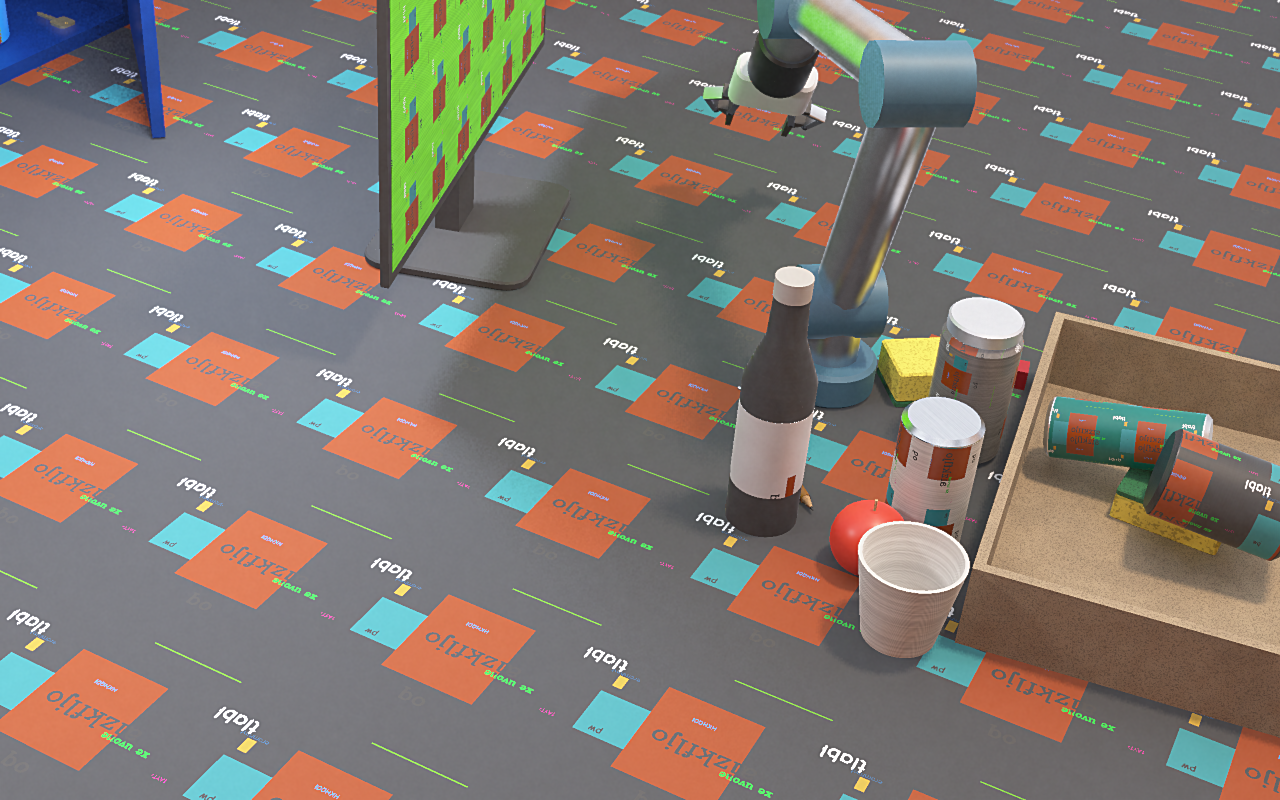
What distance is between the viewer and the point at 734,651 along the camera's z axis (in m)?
1.319

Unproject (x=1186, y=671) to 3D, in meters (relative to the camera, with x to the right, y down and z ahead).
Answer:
(0.401, 0.199, 1.285)

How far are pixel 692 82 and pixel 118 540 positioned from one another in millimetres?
1038

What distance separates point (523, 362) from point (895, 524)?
1.419 ft

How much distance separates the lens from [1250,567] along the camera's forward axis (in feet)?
4.735

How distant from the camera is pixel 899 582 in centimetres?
136.1

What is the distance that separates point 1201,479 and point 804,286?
14.02 inches

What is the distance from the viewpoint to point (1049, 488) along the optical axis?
4.961ft

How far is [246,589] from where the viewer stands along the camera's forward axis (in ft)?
4.383

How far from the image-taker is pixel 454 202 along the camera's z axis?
1.768m

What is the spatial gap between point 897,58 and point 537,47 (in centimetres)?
72.4

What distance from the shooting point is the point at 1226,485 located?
1.373m

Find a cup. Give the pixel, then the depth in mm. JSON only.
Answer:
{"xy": [912, 567], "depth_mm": 1354}

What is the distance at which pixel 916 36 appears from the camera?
7.606ft

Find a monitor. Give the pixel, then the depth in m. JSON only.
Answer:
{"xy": [439, 136], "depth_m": 1.610}

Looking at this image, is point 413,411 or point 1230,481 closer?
point 1230,481

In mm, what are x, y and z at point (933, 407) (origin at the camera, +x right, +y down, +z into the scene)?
(233, 6, 1389)

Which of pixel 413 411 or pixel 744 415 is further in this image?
pixel 413 411
